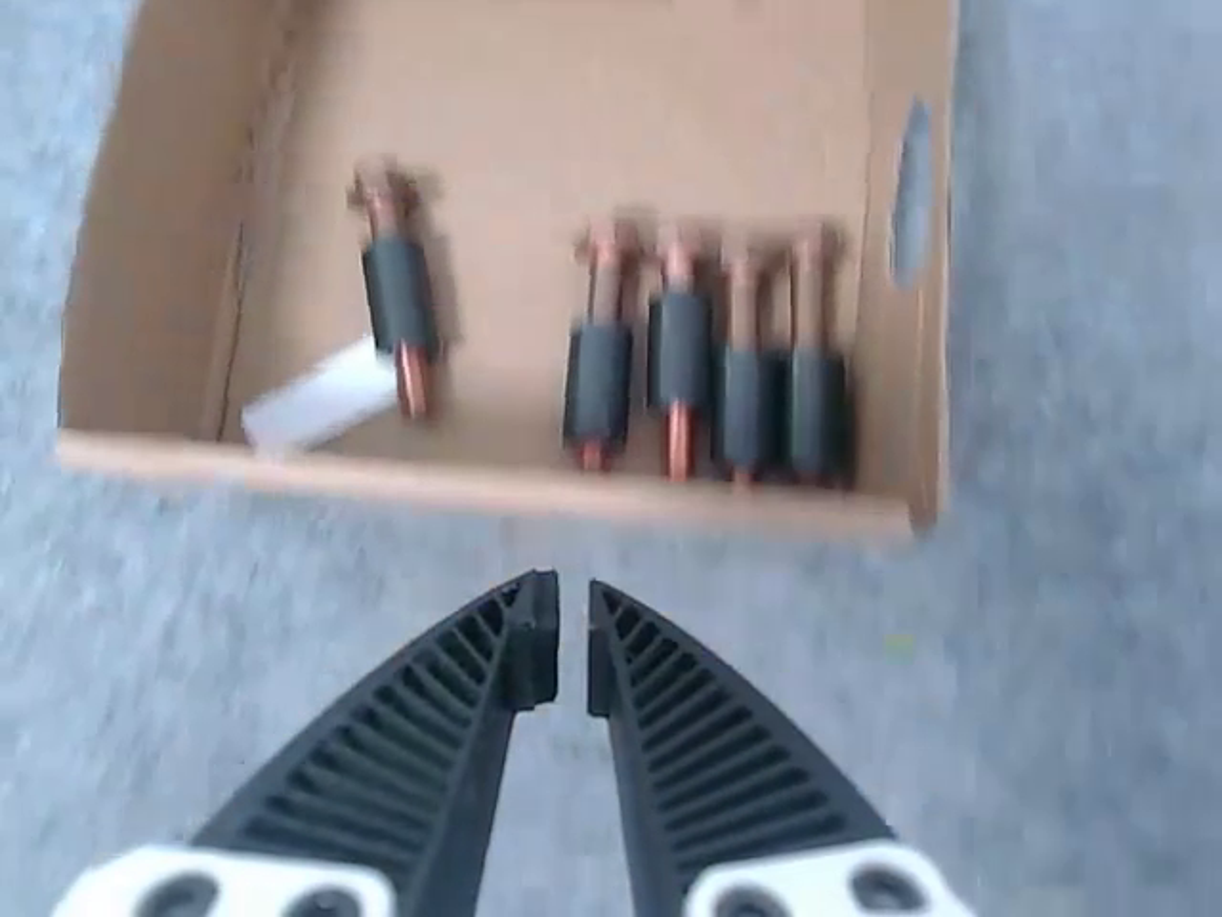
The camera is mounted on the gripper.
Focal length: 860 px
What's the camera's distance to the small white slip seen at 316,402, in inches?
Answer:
9.9
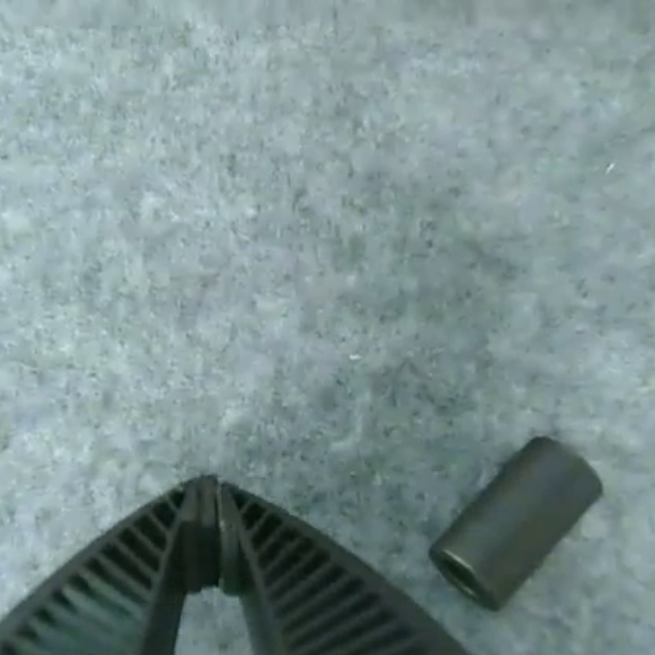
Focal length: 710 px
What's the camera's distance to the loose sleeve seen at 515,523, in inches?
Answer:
5.6
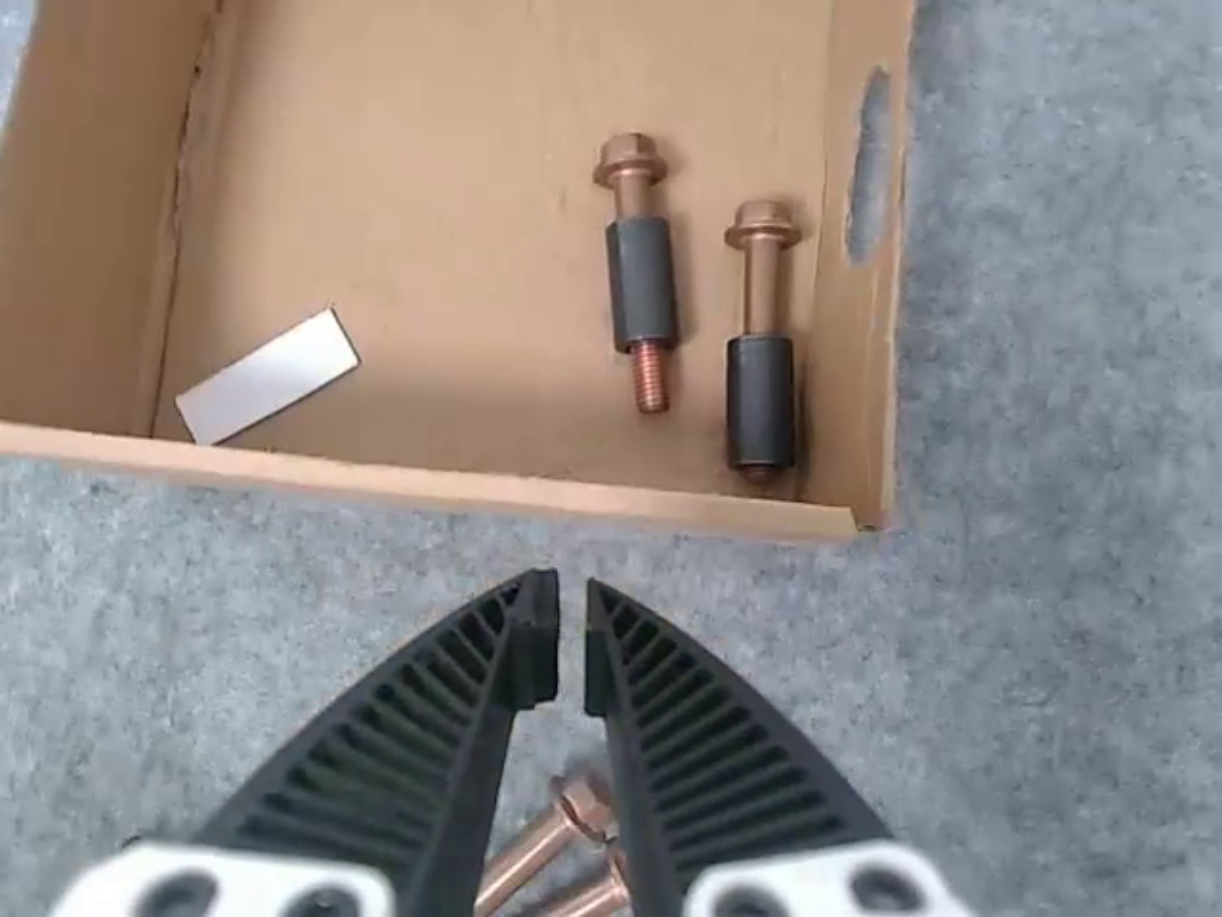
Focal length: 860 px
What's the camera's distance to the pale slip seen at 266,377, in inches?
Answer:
9.5
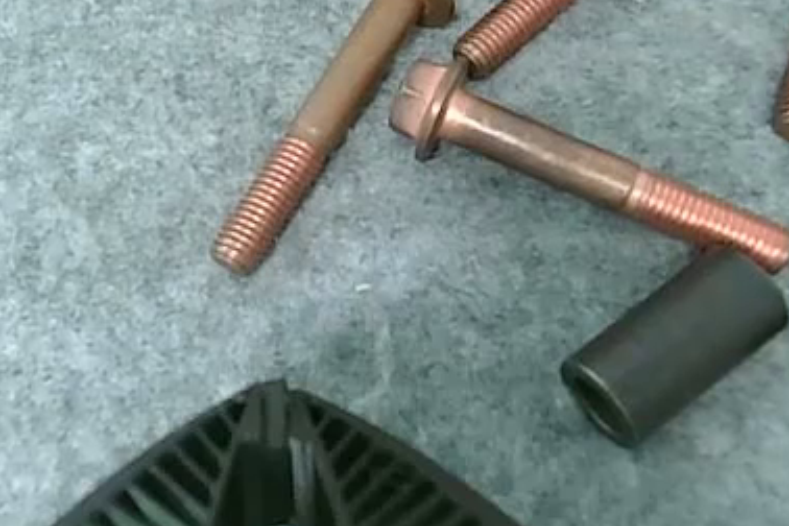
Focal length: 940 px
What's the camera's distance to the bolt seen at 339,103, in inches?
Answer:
7.0
